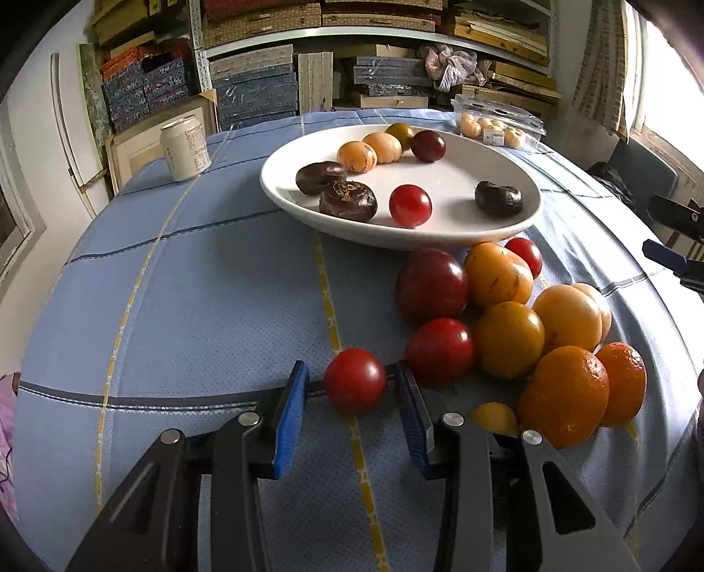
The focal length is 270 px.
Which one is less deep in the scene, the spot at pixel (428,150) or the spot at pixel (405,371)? The spot at pixel (405,371)
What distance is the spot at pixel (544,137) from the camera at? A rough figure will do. 115 cm
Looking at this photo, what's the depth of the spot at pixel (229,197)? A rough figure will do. 25 cm
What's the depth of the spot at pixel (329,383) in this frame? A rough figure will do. 11 cm
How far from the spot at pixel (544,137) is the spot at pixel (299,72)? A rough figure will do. 147 cm
